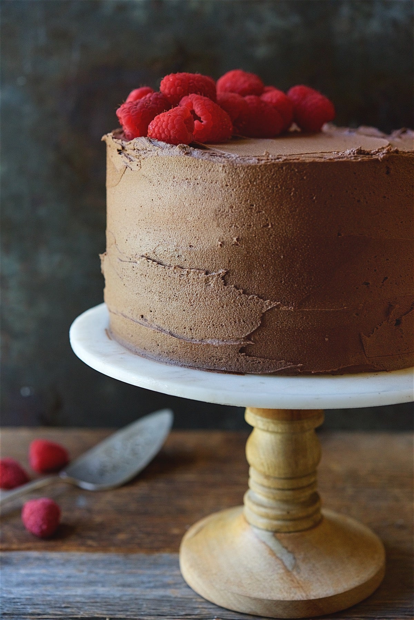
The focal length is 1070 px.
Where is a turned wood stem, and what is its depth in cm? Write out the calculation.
Position in the image: (282, 469)
Edge pixels: (282, 531), (284, 410)
Size in the image = √((284 − 282)² + (531 − 410)²) = 121 px
True size ≈ 5.9 cm
Distance from the camera = focal length × true size / size in the image = 1070 × 5.9 / 121 = 52.2 cm
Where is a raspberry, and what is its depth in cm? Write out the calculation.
Position in the image: (187, 86)
Edge pixels: (159, 87), (215, 86)
Size in the image = √((215 − 159)² + (87 − 86)²) = 56 px
True size ≈ 2.5 cm
Distance from the camera = focal length × true size / size in the image = 1070 × 2.5 / 56 = 47.8 cm
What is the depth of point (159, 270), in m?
0.467
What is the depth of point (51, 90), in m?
0.668
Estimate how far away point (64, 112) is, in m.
0.670
